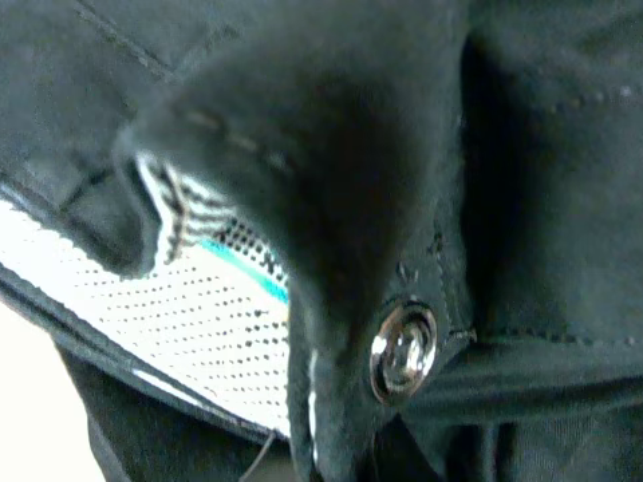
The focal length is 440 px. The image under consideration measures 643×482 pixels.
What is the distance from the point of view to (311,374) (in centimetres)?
6.8

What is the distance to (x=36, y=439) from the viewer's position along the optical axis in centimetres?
11.8

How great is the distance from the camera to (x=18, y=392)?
12.1 centimetres

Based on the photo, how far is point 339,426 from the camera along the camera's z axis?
0.226 ft

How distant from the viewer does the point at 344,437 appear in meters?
0.069

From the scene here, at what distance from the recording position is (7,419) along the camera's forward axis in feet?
0.396

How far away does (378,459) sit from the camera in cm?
6.0
